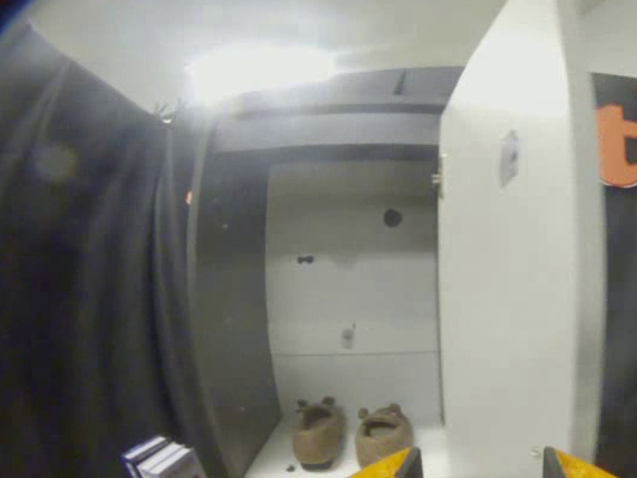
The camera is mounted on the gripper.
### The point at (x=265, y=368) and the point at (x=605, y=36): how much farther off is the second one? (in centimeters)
52.6

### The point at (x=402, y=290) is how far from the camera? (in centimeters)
76.1

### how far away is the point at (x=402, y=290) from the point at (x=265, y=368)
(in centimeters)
32.9

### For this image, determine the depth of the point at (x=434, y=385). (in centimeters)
71.4

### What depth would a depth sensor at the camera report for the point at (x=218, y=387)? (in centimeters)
52.5

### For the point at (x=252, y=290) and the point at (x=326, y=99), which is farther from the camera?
point at (x=252, y=290)

